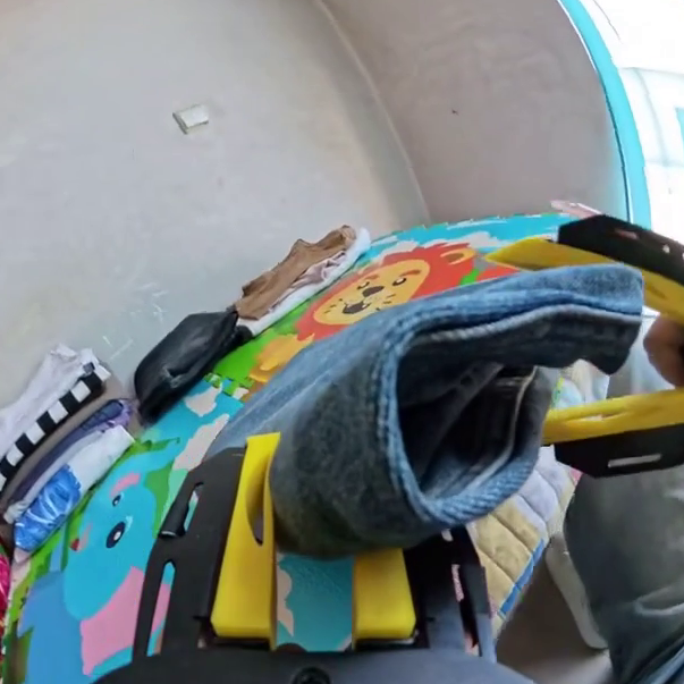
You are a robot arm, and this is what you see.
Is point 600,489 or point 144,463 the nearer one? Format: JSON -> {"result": "point 600,489"}
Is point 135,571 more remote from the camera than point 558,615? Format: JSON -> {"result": false}
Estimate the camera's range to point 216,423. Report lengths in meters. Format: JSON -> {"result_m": 0.537}
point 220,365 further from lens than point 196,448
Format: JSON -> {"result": true}
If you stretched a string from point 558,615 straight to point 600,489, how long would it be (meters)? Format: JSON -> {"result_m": 0.557}
